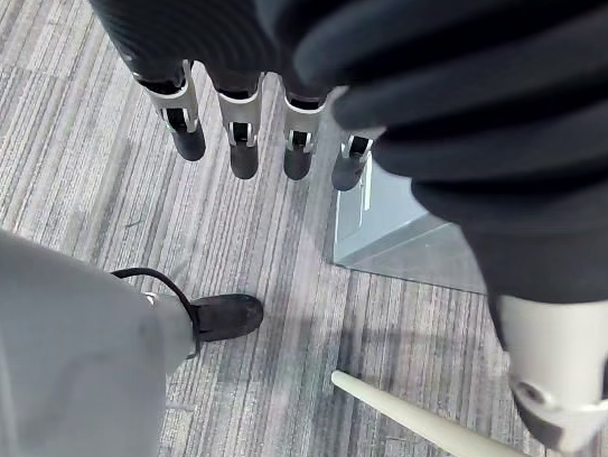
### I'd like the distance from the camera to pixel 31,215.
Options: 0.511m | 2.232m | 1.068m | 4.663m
0.511m

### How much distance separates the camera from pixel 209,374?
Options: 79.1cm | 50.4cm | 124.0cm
50.4cm

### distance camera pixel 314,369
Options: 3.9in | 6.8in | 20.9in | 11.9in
20.9in

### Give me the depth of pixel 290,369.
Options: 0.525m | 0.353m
0.525m

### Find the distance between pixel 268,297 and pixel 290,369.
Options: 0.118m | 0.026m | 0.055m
0.118m

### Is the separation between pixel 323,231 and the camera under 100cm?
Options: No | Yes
Yes

